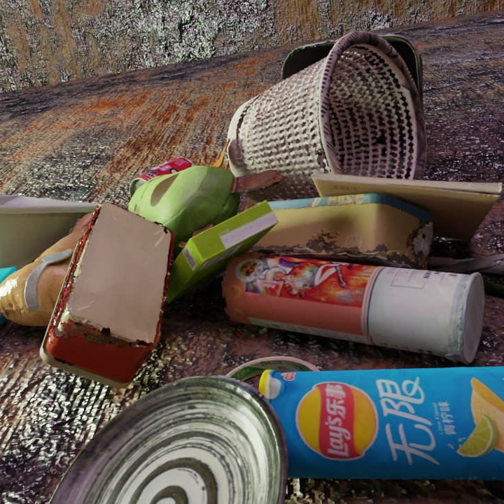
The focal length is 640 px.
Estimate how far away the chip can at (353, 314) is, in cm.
55.6
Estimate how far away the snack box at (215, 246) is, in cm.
63.1
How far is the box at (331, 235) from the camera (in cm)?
62.7
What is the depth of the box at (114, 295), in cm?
58.2
